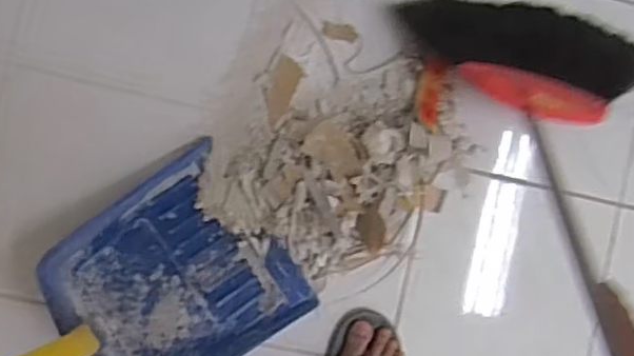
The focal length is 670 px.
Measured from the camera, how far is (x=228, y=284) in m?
0.94

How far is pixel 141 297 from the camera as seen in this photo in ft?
3.04

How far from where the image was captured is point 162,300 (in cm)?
93.1

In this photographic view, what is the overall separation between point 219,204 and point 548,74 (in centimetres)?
49.5

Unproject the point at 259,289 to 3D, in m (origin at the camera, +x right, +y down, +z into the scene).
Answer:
(-0.079, 0.150, 0.942)

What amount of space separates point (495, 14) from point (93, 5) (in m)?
0.57

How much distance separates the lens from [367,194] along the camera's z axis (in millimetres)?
953

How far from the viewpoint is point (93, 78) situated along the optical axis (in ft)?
3.06

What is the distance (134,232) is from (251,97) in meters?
0.24

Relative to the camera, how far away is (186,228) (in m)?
0.94

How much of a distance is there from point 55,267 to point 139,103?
0.808 feet

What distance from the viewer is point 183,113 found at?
0.94m

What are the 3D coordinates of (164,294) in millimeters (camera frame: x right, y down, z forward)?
(-207, 156, 932)

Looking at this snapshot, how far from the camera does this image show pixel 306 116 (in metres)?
0.95

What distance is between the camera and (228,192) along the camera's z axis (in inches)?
36.68

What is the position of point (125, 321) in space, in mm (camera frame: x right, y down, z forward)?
(-255, 189, 919)

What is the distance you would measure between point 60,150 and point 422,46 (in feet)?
1.74

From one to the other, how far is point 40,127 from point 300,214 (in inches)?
14.92
